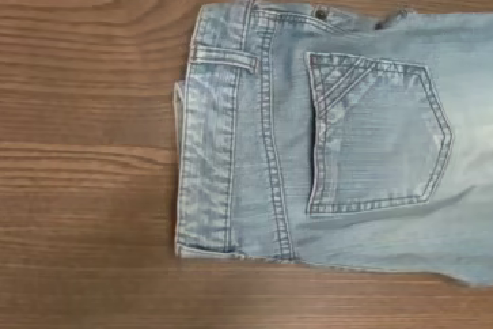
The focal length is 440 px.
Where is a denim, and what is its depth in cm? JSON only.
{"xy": [486, 147], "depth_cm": 39.5}
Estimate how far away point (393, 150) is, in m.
0.375
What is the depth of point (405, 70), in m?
0.375
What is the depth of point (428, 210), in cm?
39.7
